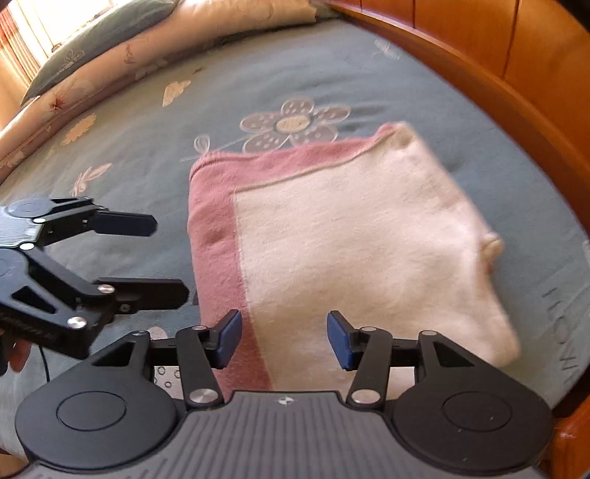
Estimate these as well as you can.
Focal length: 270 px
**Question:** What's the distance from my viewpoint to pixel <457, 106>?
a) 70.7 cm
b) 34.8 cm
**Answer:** b

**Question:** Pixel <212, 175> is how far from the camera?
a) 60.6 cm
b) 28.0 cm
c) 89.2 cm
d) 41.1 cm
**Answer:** b

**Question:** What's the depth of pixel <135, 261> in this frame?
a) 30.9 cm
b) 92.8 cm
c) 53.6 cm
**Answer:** a

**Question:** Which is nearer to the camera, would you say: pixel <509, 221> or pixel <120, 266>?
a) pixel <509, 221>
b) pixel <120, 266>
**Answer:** a

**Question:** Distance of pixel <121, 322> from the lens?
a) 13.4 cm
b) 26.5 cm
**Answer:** b

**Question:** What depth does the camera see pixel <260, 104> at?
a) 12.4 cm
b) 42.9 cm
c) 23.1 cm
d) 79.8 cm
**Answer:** b

